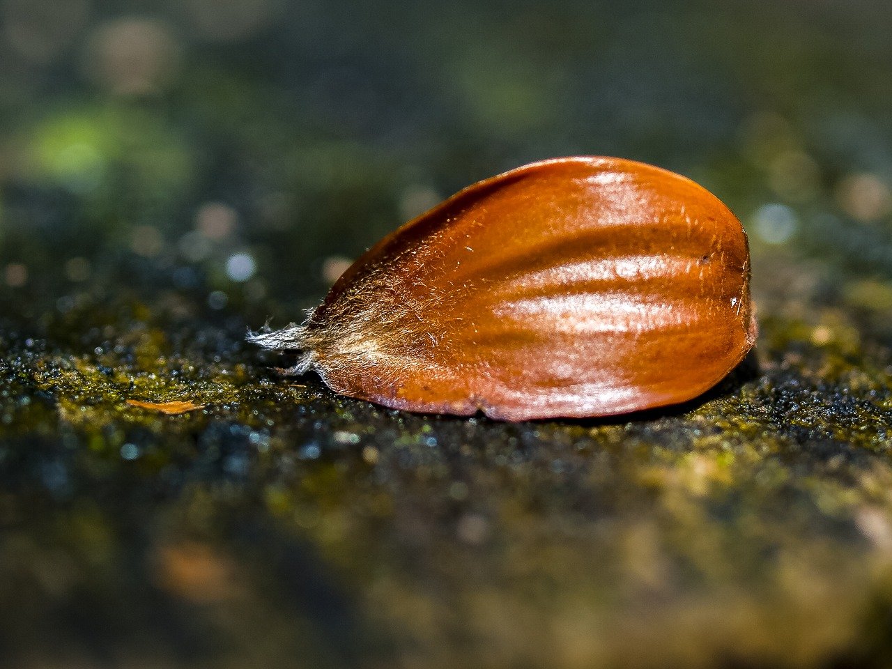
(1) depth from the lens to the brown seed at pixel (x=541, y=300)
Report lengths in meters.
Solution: 0.035m.
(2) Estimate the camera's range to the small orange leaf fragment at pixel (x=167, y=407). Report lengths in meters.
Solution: 0.035m.
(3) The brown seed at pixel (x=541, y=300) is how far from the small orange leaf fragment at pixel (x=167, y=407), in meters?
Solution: 0.013m.
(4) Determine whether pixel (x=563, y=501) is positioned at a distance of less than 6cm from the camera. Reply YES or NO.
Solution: YES.
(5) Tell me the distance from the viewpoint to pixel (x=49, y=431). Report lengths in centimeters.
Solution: 3.3cm.
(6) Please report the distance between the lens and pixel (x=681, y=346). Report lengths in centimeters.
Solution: 3.4cm.
